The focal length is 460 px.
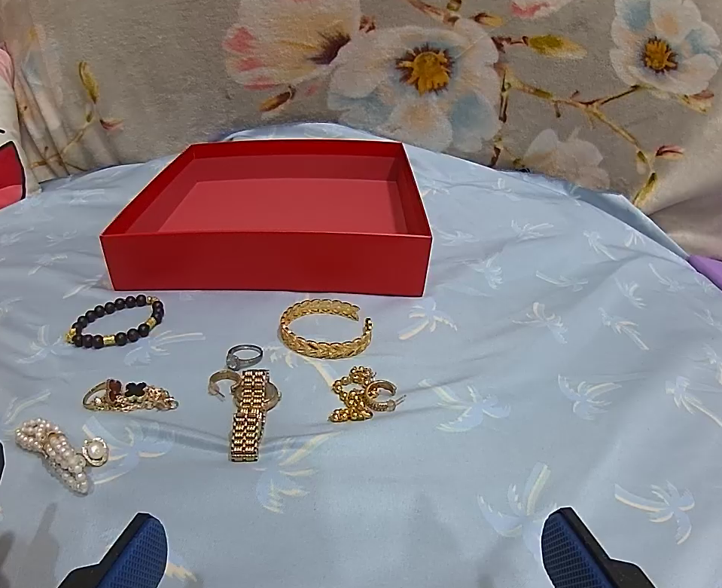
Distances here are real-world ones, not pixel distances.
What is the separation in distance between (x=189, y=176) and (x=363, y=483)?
0.431 metres

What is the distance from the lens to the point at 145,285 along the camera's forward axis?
327 mm

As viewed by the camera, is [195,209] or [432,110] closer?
[195,209]

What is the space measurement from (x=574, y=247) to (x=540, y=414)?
27.8 centimetres

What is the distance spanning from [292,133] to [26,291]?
0.389 m

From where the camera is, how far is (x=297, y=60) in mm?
549

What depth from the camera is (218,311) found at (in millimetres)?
306

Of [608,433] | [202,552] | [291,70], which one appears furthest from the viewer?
[291,70]

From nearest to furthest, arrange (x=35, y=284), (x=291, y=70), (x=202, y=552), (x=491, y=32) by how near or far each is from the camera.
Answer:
(x=202, y=552)
(x=35, y=284)
(x=491, y=32)
(x=291, y=70)

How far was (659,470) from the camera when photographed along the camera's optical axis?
19.6 centimetres

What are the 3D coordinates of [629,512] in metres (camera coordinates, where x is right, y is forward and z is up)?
(0.125, 0.171, -0.094)

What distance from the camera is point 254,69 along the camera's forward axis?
1.840 ft

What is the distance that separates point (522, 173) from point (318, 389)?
0.484m

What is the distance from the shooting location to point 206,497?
0.168 meters

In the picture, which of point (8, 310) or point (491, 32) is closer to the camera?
point (8, 310)

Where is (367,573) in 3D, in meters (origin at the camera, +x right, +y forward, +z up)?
(0.002, 0.143, -0.098)

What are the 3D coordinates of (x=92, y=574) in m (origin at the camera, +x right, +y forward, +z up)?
(-0.054, 0.068, -0.052)

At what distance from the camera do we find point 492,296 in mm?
354

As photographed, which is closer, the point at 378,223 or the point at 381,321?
the point at 381,321

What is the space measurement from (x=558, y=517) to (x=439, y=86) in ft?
1.840

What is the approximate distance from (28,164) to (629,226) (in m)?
0.857

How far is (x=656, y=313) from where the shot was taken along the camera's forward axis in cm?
37.9

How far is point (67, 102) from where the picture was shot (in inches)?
22.72
